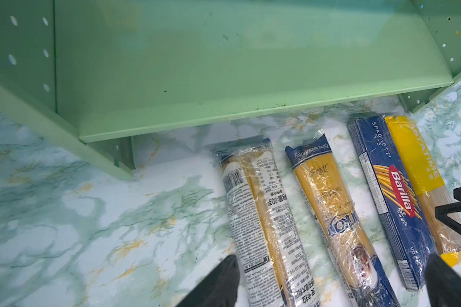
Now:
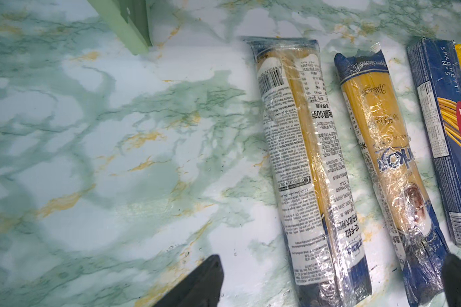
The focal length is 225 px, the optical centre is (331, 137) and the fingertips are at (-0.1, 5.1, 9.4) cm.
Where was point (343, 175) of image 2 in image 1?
[298, 247]
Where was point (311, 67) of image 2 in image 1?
[265, 163]
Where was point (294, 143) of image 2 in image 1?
[253, 230]
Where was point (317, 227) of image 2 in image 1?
[277, 299]
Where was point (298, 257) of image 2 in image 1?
out of view
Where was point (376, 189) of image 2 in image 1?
[330, 252]
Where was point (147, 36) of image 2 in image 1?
[131, 162]
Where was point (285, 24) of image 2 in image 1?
[244, 127]
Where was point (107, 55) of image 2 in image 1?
[99, 184]
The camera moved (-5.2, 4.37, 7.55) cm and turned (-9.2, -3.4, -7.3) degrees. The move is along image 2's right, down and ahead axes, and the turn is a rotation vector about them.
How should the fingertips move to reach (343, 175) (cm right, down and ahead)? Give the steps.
In image 1: (298, 247)
Lens distortion: small
Without the rotation = (298, 247) rotated by (9.2, 3.4, 7.3) degrees = (303, 201)
Disparity in x = 303 - 343 = -40 px
Pixels from centre = 303 - 331 = -28 px
Depth = (focal length * move right - pixels from centre * move ahead) / disparity = (225 * (-5.2) - (-28) * 7.55) / (-40) = (-1170 - (-211.4)) / (-40) = -958.6 / (-40) = 24.0 cm
Right of the camera ~ 1.3 cm
Down from the camera ~ 3.8 cm
From the fingertips = (right, down, depth) - fingertips = (1.3, 3.8, 24.0) - (-0.1, 5.1, 9.4) = (1.4, -1.3, 14.6) cm
Between the fingers? no
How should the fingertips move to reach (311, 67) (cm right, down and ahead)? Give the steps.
In image 1: (265, 163)
Lens distortion: small, but non-square pixels can throw off triangulation
Depth by eye ~ 24.8 cm
Right of the camera ~ -2.2 cm
Down from the camera ~ -7.2 cm
From the fingertips = (right, down, depth) - fingertips = (-2.2, -7.2, 24.8) - (-0.1, 5.1, 9.4) = (-2.1, -12.3, 15.4) cm
Between the fingers? no
